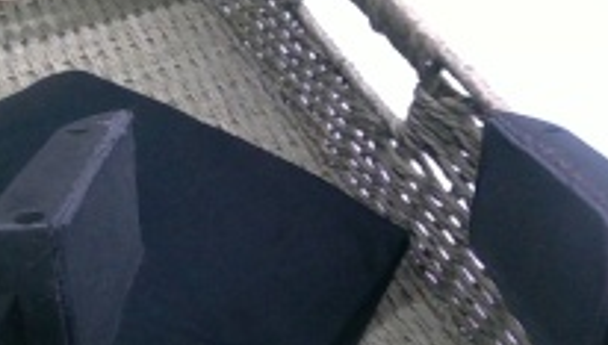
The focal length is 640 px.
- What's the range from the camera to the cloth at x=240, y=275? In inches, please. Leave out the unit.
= 9.9
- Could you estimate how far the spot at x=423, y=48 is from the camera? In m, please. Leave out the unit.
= 0.223
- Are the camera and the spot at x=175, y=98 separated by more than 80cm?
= no
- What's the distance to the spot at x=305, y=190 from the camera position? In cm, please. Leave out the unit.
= 27.8
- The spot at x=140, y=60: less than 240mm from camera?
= no
